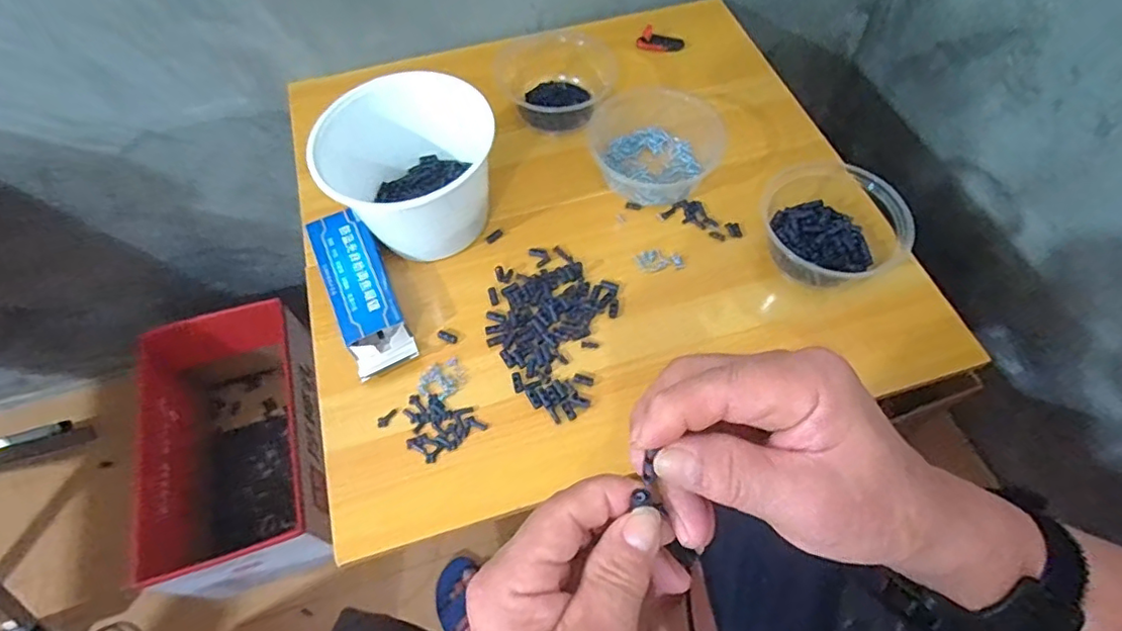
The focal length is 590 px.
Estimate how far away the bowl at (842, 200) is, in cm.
57.3
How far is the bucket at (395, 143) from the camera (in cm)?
57.1
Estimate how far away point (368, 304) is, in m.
0.549
